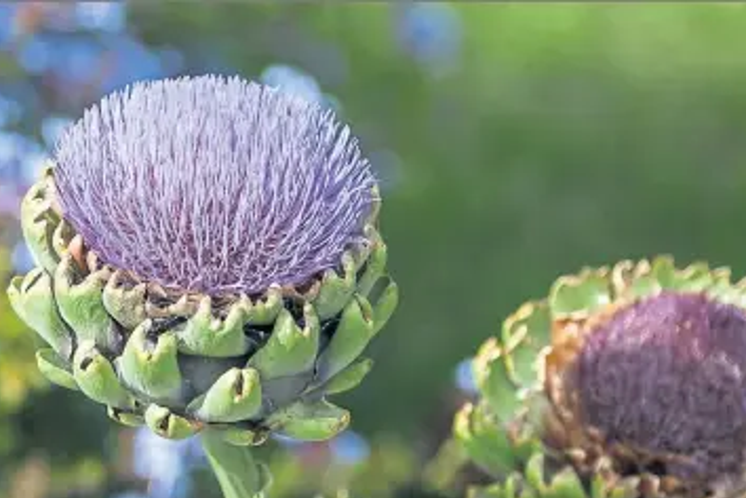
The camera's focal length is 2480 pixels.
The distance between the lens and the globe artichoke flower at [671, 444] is 30.8 inches.
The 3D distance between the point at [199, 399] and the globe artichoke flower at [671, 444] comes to 6.7 inches.
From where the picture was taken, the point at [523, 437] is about 30.9 inches away.
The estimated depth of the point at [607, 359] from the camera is 31.2 inches.
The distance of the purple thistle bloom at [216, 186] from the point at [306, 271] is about 1.4 inches.
